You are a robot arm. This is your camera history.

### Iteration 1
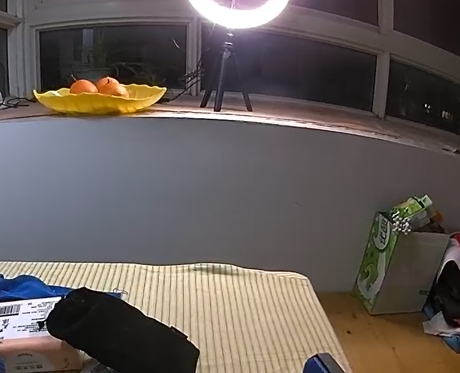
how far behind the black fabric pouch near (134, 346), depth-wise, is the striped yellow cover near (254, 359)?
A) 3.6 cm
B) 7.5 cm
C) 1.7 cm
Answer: B
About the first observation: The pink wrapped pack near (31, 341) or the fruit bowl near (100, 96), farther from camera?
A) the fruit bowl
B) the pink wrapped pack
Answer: A
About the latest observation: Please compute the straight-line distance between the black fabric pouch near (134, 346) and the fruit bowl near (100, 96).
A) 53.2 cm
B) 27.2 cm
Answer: A

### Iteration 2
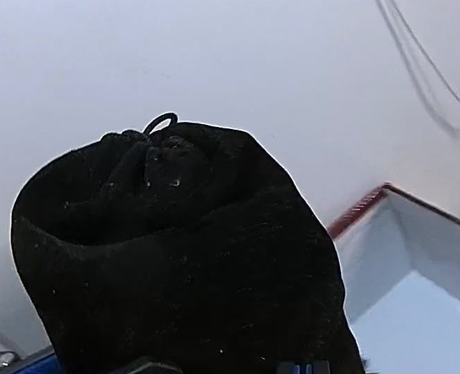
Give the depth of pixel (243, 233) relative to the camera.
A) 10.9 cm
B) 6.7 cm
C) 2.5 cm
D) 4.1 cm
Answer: A
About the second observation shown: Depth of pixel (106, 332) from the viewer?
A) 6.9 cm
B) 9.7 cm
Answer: B

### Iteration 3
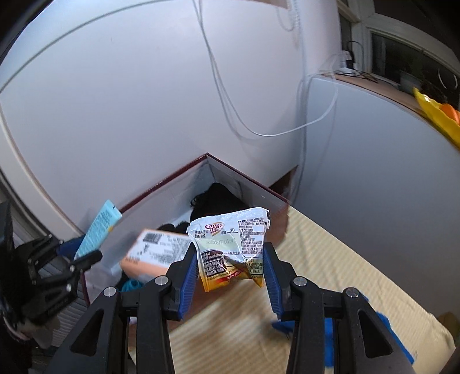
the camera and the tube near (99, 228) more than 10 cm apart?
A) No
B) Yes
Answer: B
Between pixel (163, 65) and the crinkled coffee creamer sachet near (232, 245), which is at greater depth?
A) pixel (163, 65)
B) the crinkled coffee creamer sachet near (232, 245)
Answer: A
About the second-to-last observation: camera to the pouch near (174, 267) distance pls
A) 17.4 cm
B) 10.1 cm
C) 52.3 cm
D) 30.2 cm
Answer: B

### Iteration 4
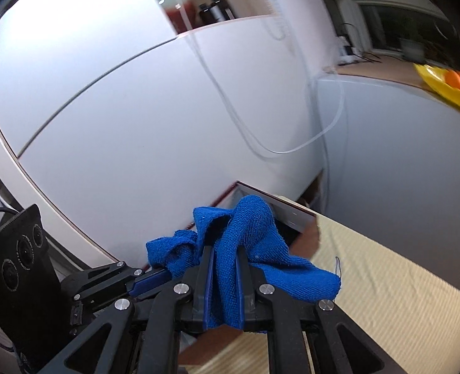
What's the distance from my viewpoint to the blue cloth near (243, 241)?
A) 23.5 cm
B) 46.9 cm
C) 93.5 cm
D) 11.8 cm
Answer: D
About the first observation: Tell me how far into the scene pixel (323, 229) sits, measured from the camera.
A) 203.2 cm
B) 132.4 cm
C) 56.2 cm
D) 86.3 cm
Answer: D
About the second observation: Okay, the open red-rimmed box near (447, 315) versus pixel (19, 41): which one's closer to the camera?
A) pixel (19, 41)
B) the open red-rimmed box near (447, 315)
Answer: A
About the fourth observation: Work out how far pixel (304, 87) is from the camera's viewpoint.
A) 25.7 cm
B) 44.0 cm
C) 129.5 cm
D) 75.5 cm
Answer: B
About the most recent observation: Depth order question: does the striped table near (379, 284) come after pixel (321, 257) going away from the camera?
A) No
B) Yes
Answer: A
